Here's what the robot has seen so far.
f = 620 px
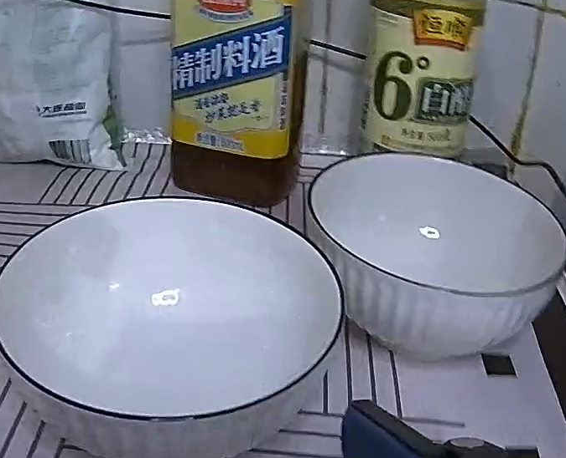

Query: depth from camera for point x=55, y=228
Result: Along the camera's viewing axis, point x=55, y=228 is 23.0 centimeters out.
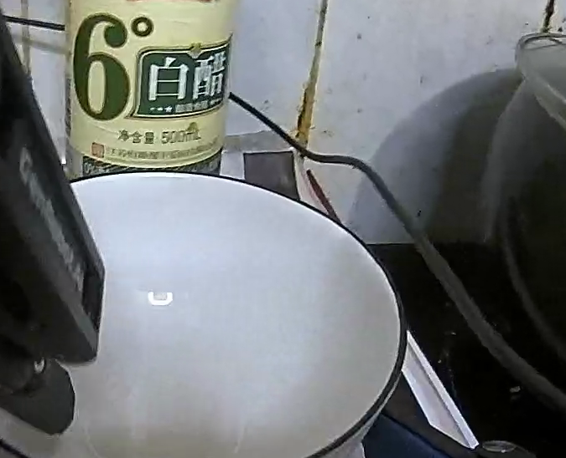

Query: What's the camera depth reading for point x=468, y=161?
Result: The depth of point x=468, y=161 is 36.7 centimeters.
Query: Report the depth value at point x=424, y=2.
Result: Point x=424, y=2 sits 31.8 centimeters from the camera.
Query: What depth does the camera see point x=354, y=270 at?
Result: Seen from the camera, point x=354, y=270 lies at a depth of 16.4 centimeters.
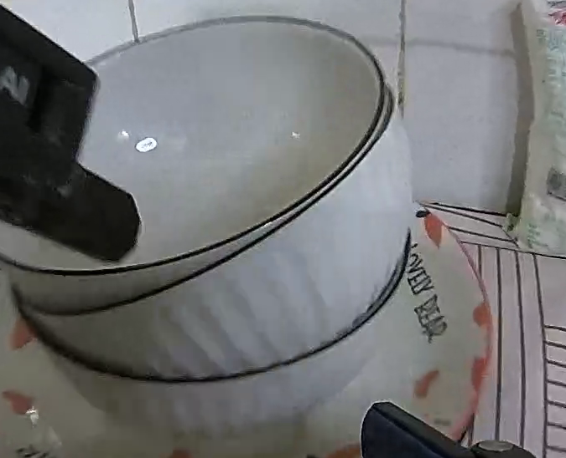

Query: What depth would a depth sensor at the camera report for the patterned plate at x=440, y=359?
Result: The distance between the lens and the patterned plate at x=440, y=359 is 19.9 centimeters.
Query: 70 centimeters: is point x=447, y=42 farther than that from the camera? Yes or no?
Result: no
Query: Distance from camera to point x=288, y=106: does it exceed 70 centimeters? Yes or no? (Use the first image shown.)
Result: no
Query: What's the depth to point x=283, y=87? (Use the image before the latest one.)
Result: Point x=283, y=87 lies at roughly 32.3 centimeters from the camera.
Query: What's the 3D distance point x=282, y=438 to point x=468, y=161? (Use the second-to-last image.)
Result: A string stretched from point x=282, y=438 to point x=468, y=161 would measure 25.8 centimeters.
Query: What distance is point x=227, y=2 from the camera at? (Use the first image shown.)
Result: Along the camera's viewing axis, point x=227, y=2 is 32.1 centimeters out.
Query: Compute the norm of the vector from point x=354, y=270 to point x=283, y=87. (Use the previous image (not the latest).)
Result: The actual distance between point x=354, y=270 and point x=283, y=87 is close to 18.0 centimeters.
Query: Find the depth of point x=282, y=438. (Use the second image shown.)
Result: Point x=282, y=438 sits 15.4 centimeters from the camera.
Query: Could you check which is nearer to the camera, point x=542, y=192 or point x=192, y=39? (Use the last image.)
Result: Depth-wise, of point x=542, y=192 and point x=192, y=39, the nearer is point x=192, y=39.
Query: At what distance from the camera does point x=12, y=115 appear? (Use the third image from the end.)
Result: Relative to the camera, point x=12, y=115 sits at a depth of 37.1 centimeters.
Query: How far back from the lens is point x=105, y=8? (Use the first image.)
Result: The distance between the lens and point x=105, y=8 is 35.8 centimeters.
